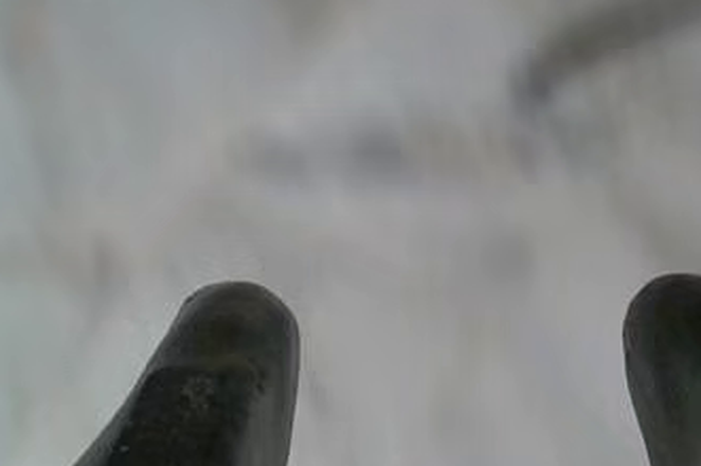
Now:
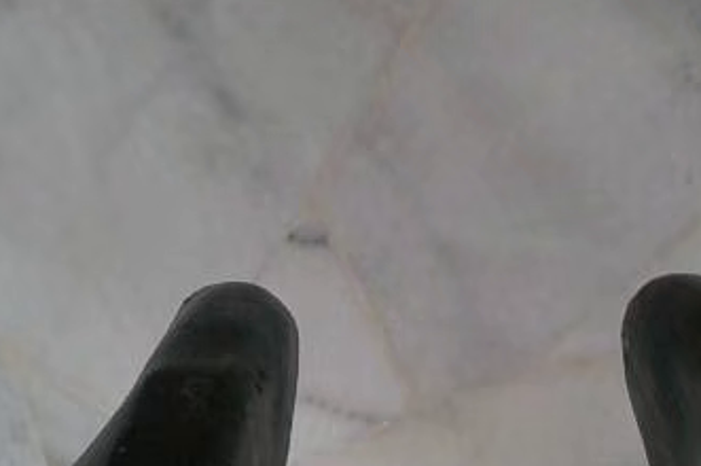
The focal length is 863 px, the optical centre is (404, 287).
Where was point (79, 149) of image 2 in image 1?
out of view
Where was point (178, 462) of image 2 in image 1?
on the gripper
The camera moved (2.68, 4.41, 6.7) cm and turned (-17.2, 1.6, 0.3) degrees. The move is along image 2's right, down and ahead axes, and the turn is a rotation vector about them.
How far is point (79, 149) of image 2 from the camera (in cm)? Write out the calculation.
Same point in image 1: out of view, so can't triangulate
Depth: about 70.0 cm
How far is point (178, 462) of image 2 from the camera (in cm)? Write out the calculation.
Same point in image 1: it moves with the camera, so can't triangulate
Depth: about 6.5 cm
